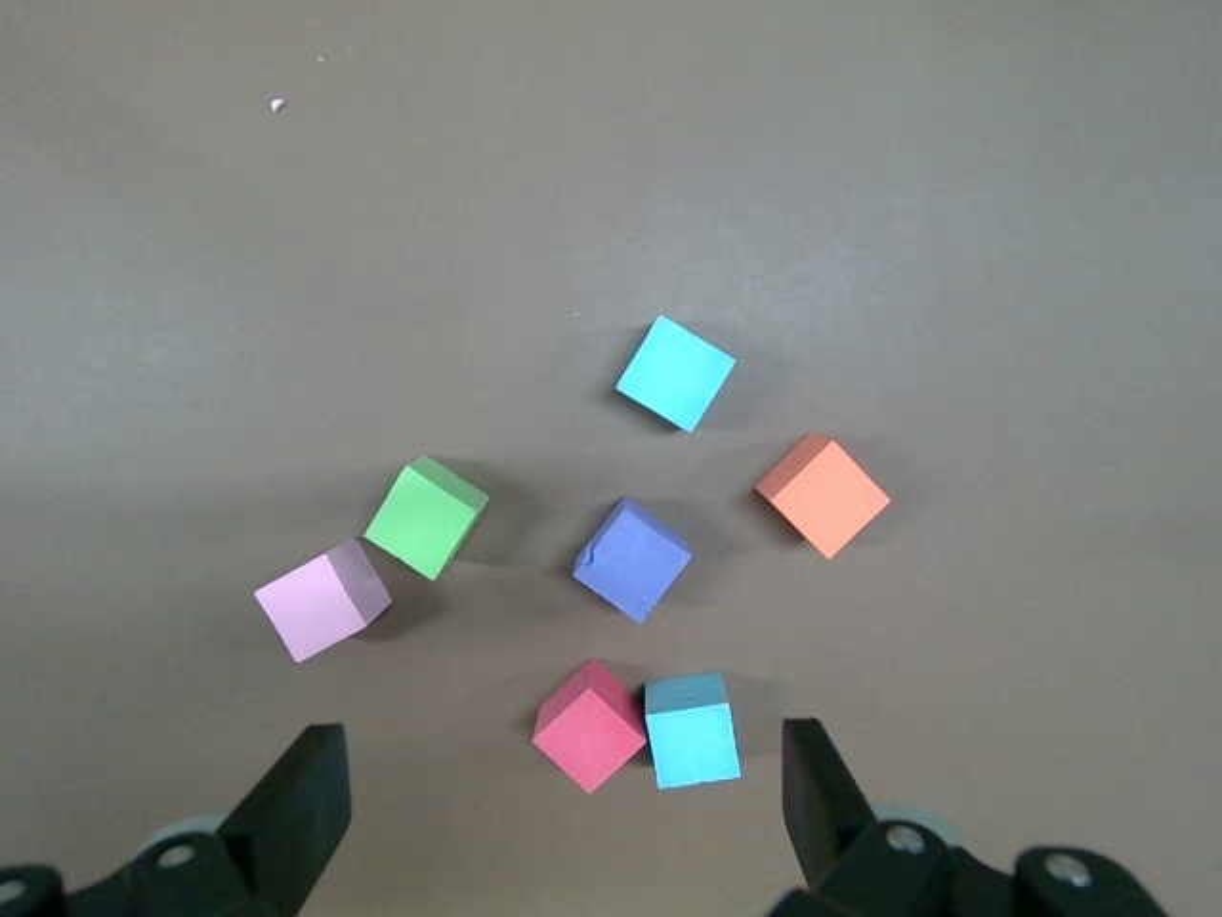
**Question:** Sweeping your gaze from the left side of the picture, which of the green block at (430, 511) or the light blue block at (676, 373) would you notice later?
**Answer:** the light blue block

**Question:** If the pink block at (329, 600) is pushed straight away from the orange block at (821, 488), which way does the pink block at (329, 600) slide in the image, right or left?
**Answer:** left

**Question:** Say someone nudges the orange block at (821, 488) straight toward the middle of the picture. Would it slide right or left?
**Answer:** left

**Question:** If the purple block at (634, 554) slides right in the image, does the sideways gap between it and the green block at (430, 511) get smaller?
**Answer:** no

**Question:** After turning the image a quarter turn clockwise, would the purple block at (634, 554) sit below or above the pink block at (329, 600)?
**Answer:** below

